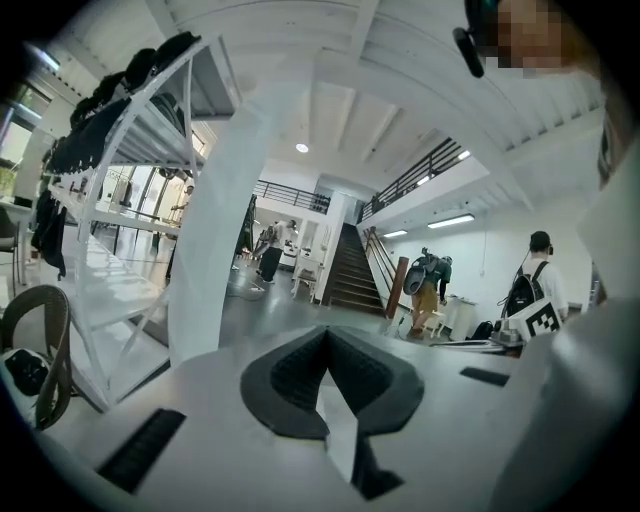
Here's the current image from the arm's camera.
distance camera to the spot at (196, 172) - 56.9 centimeters.
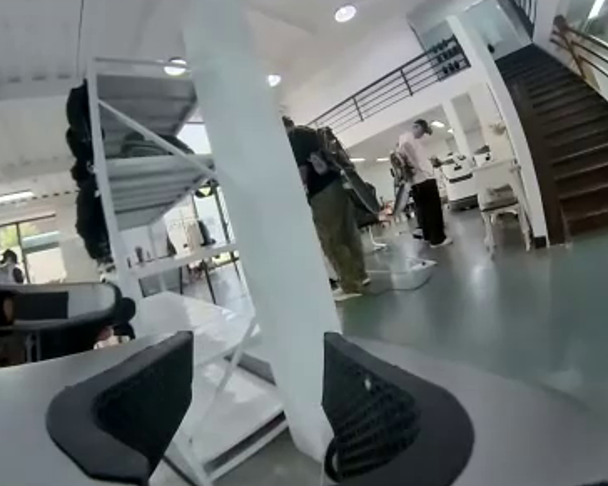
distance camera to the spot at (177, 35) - 137.3 centimeters.
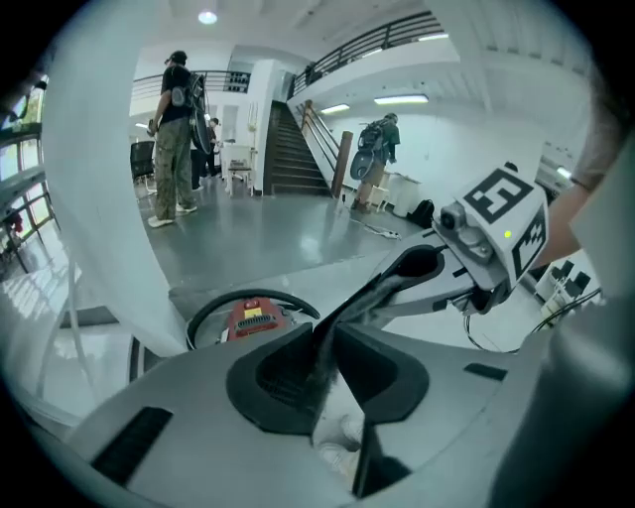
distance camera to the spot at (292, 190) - 255.1 centimeters.
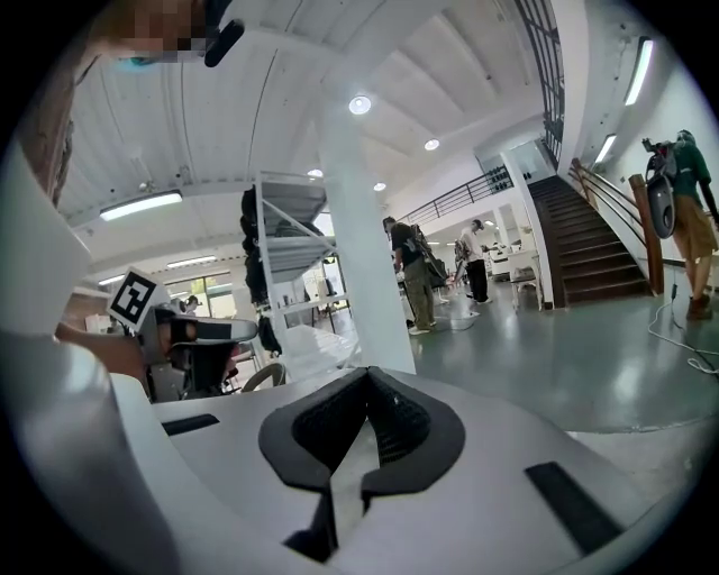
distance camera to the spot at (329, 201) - 103.7 centimeters.
